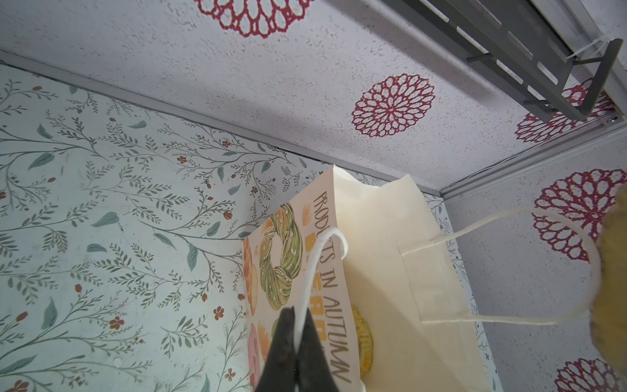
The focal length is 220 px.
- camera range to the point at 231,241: 388 millimetres
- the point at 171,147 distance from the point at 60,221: 183 millimetres
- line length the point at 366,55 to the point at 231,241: 388 millimetres
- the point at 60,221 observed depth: 298 millimetres
